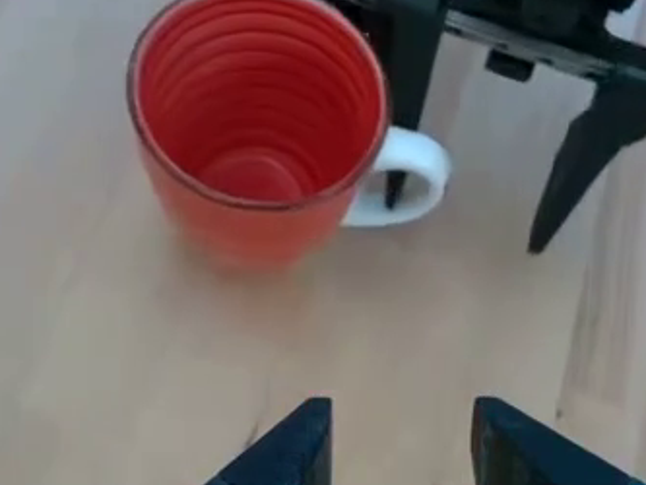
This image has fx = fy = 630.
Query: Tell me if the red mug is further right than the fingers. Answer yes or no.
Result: no
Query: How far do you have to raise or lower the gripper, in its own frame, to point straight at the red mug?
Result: 43 millimetres up relative to the gripper axis.
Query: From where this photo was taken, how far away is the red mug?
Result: Roughly 269 millimetres from the viewpoint.
